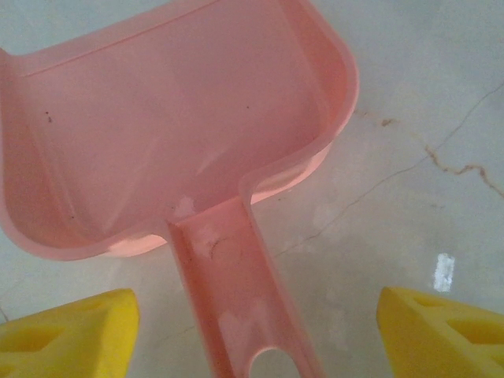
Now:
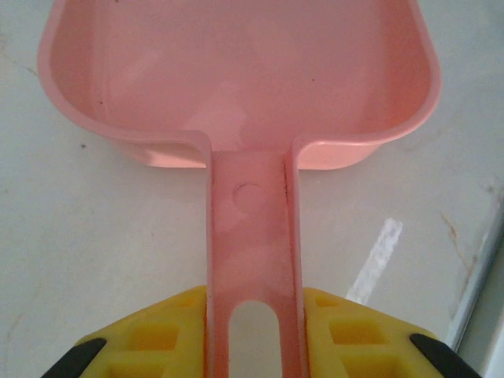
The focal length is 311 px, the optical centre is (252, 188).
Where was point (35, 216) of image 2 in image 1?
out of view
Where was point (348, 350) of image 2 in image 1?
on the gripper
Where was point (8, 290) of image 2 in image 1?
out of view
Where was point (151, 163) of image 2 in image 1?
moved
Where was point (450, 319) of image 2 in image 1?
out of view
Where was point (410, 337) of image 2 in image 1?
on the gripper
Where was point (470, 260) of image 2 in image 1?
out of view
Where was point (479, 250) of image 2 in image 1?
out of view
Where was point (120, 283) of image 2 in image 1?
out of view
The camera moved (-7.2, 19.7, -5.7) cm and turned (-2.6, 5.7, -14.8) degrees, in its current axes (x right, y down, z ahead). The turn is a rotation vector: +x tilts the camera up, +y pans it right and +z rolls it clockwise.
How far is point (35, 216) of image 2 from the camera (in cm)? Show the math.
Match in image 1: out of view, so can't triangulate
Depth ≈ 12.4 cm
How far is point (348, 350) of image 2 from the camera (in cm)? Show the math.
Match in image 1: it moves with the camera, so can't triangulate
Depth ≈ 6.2 cm
